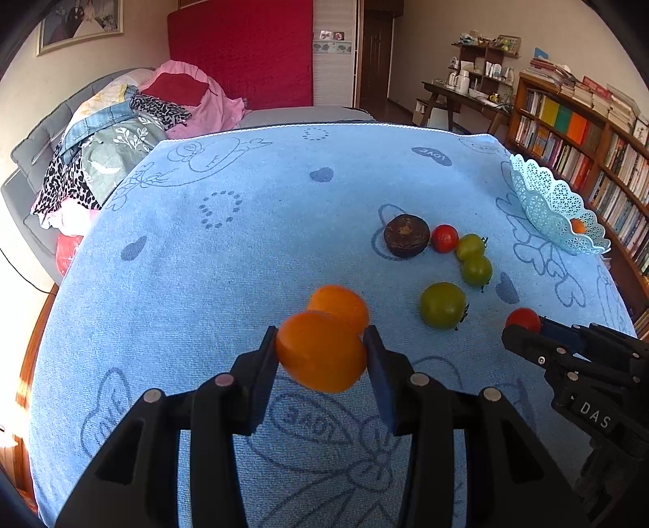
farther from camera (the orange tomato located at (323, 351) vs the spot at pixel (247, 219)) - The spot at pixel (247, 219).
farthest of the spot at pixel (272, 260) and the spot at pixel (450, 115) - The spot at pixel (450, 115).
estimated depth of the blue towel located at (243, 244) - 217 millimetres.
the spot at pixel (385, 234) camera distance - 218 millimetres.
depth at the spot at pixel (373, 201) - 268 millimetres.
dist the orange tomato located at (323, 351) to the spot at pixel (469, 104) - 2152 millimetres.
